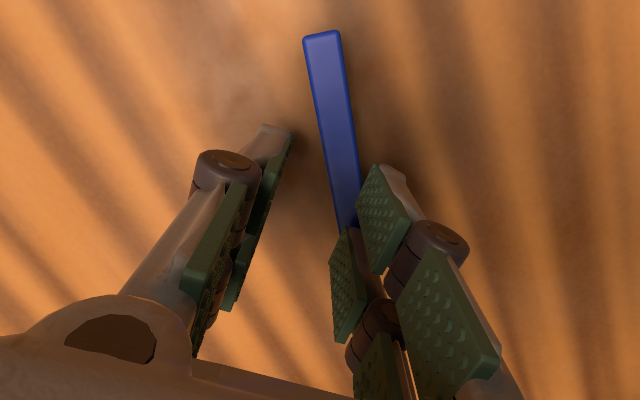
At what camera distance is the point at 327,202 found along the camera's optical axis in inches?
6.56

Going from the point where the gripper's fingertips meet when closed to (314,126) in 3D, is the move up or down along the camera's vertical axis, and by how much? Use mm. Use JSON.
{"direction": "up", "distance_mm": 40}

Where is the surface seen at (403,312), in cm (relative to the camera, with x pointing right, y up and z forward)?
(2.1, -2.8, 8.8)

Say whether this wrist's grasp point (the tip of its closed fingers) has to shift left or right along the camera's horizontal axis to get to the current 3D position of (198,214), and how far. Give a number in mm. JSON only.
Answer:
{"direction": "left", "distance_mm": 21}

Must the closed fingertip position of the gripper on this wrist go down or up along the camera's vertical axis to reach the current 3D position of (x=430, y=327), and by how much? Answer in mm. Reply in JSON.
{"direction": "down", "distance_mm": 18}

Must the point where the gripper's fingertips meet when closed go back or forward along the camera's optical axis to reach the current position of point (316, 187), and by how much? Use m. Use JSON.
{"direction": "forward", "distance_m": 0.035}

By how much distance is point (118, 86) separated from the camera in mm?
145

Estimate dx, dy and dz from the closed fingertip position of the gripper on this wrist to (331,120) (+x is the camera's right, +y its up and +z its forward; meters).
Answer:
(0.007, 0.039, 0.007)

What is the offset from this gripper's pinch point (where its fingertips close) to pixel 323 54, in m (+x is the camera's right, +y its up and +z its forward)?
(0.004, 0.061, -0.003)

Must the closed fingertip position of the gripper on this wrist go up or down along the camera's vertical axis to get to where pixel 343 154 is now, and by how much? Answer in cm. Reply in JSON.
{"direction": "up", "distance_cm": 2.7}

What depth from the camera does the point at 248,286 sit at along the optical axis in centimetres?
18.8

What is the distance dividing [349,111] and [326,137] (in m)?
0.013

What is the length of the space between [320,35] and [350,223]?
0.250 ft

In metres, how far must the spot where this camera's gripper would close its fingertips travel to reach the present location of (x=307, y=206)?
0.039

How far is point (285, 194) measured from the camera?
0.165 meters

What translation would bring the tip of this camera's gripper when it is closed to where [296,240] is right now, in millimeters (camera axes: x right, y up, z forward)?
(-9, -12, 47)

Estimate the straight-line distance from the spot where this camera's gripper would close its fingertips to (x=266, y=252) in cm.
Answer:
5.8

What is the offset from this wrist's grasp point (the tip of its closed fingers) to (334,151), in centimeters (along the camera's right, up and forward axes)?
(0.9, 2.8, 1.3)

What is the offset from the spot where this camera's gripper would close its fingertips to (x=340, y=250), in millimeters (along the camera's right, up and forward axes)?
(11, -12, 15)
